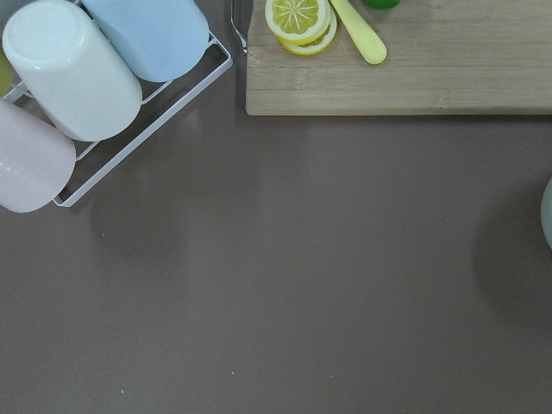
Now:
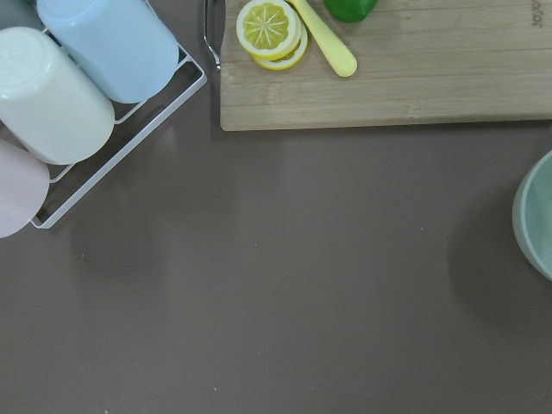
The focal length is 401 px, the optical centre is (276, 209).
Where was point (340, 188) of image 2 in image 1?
[364, 177]
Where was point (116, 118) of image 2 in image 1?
[143, 97]
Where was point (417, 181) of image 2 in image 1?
[443, 173]
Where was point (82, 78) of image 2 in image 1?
[112, 54]
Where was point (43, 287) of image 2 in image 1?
[63, 265]
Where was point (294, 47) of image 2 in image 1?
[323, 32]
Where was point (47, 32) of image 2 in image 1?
[78, 4]
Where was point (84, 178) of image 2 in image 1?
[106, 158]
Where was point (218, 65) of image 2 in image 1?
[245, 48]
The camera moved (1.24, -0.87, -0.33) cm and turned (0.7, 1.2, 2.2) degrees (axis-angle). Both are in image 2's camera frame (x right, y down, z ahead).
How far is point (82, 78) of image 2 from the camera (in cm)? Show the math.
Match in image 1: (112, 54)
Lens distortion: small
Without the rotation = (112, 54) rotated by (-0.7, -1.2, -2.2) degrees = (97, 65)
Shift in x = 97 - 82 = 15 px
Pixels from centre = 97 - 276 = -179 px
Depth = (focal length × move right - pixels from centre × move ahead) / shift = (401 × 1.24 - (-179) × (-0.33)) / 15 = (497.24 - 59.07) / 15 = 438.17 / 15 = 29.2 cm
